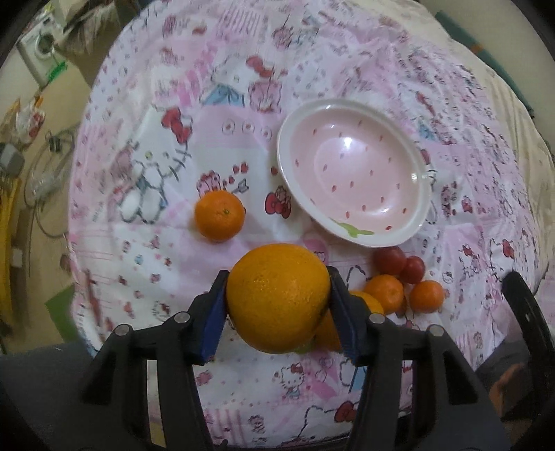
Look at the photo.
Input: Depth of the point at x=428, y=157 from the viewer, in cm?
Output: roughly 25.6 cm
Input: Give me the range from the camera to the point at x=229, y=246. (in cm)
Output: roughly 19.2 cm
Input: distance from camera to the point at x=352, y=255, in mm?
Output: roughly 212 mm
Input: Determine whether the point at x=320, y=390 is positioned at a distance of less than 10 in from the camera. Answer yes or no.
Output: yes
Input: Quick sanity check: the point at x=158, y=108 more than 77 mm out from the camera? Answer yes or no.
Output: yes
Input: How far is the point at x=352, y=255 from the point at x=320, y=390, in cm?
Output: roughly 14.4 cm
